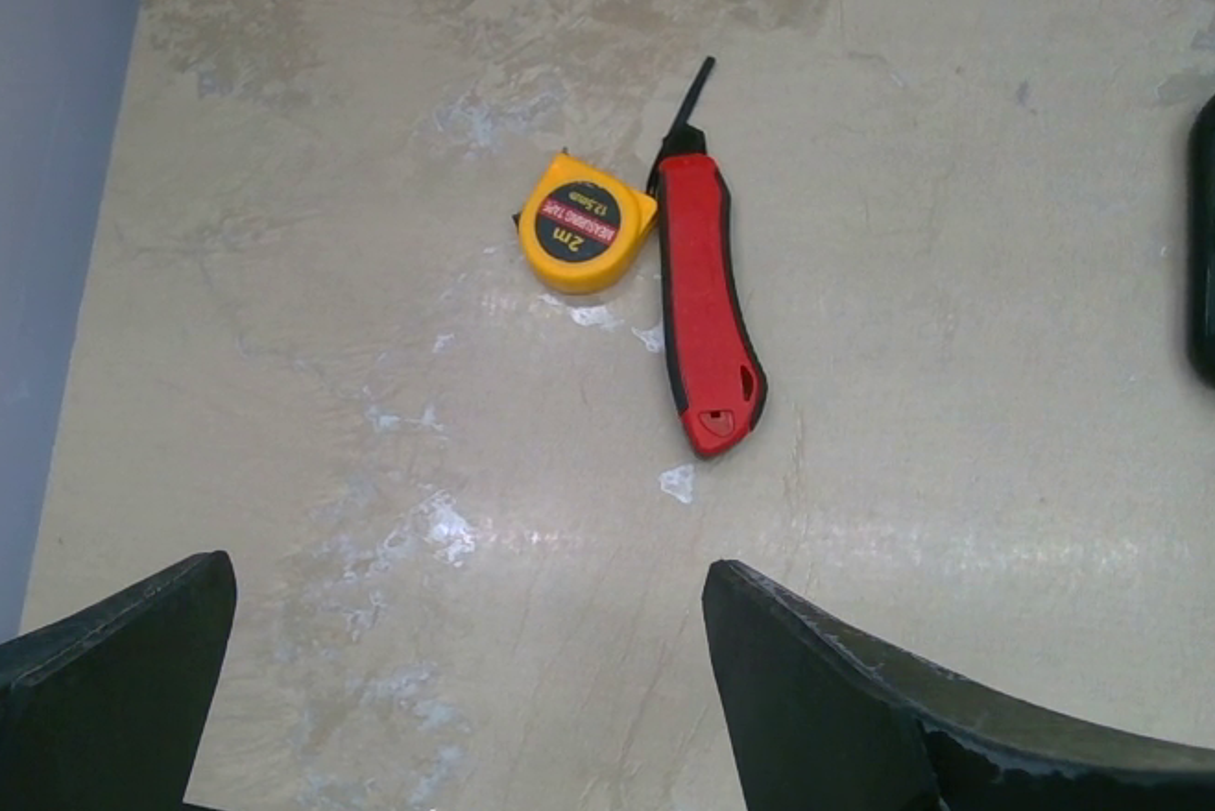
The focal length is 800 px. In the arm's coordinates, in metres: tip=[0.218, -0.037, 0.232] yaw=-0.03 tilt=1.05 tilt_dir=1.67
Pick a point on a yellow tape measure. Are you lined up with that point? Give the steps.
Yellow tape measure: pixel (586, 217)
Where the gripper would land if it went straight down: (596, 591)
Error right in the image ≈ 0.002 m
Error up in the image ≈ 0.170 m
Image right, in the arm's axes = (cos(yaw), sin(yaw)) = (cos(-0.03), sin(-0.03)) = (1.000, -0.030)
Image up, in the arm's axes = (-sin(yaw), cos(yaw)) = (0.030, 1.000)
Move = error right · image right + error up · image up = 0.002 · (1.000, -0.030) + 0.170 · (0.030, 1.000) = (0.007, 0.170) m
Goal = tip + move = (0.218, -0.037) + (0.007, 0.170) = (0.225, 0.133) m
Length of the move = √(0.007² + 0.170²) = 0.170 m
Lined up (within 0.02 m)? 0.170 ≥ 0.02, so no
